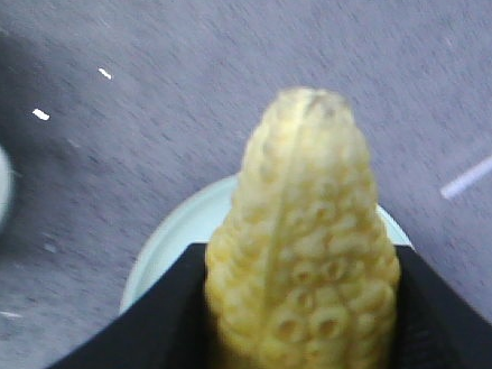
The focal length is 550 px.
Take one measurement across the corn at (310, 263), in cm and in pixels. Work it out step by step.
Real size ≈ 3.6 cm
Opposite edges: (206, 258), (398, 268)
Size in pixels = √((398 − 206)² + (268 − 258)²) = 192 px
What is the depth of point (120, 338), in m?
0.08
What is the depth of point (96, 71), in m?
0.40
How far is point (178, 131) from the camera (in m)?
0.40
